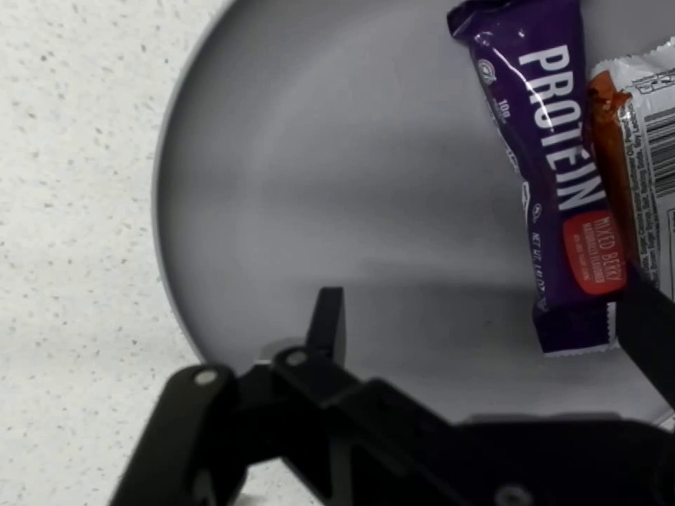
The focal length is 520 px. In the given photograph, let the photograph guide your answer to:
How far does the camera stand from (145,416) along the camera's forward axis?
0.276 meters

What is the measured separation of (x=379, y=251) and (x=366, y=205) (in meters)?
0.022

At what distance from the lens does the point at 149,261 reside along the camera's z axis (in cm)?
24.2

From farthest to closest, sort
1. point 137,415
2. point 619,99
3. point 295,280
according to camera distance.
point 137,415 > point 295,280 > point 619,99

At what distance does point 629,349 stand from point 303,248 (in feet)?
0.449

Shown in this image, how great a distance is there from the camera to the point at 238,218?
0.229 metres

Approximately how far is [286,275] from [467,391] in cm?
10.8

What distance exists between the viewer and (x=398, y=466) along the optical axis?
0.080 m

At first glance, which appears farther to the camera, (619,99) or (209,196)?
(209,196)

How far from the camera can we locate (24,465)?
0.293m

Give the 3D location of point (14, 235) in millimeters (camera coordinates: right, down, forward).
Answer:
(-141, -8, 241)

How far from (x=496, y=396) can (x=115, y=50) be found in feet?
0.748

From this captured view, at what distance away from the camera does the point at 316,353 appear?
0.390ft

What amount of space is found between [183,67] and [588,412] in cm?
24.1

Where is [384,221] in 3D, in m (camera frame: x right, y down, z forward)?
(0.021, -0.014, 0.225)

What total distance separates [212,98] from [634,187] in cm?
17.0

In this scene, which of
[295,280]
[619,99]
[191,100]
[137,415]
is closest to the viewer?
[619,99]

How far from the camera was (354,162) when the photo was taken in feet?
0.711

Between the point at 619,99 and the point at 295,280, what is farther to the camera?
the point at 295,280

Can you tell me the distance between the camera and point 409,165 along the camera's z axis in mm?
215

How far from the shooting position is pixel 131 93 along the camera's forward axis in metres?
0.215

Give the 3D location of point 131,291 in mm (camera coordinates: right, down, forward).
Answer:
(-94, 18, 249)
